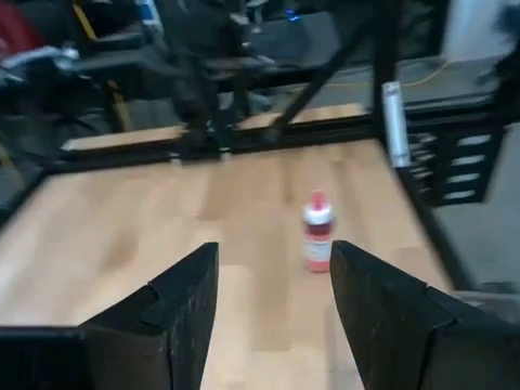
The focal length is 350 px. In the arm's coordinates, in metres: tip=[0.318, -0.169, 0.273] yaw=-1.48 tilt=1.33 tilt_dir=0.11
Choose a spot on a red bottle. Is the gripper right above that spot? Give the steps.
Red bottle: at (319, 216)
Where the gripper would land: below the image
Error right in the image ≈ 0.056 m
Error up in the image ≈ 0.245 m
Image right, in the arm's axes = (cos(yaw), sin(yaw)) = (cos(-1.48), sin(-1.48)) = (0.091, -0.996)
Image up, in the arm's axes = (-sin(yaw), cos(yaw)) = (0.996, 0.091)
Move = error right × image right + error up × image up = 0.056 × (0.091, -0.996) + 0.245 × (0.996, 0.091) = (0.249, -0.033) m
Target = tip + move = (0.318, -0.169) + (0.249, -0.033) = (0.567, -0.202) m
Length of the move = √(0.249² + (-0.033)²) = 0.251 m
Lined up (within 0.02 m)? 0.251 ≥ 0.02, so no
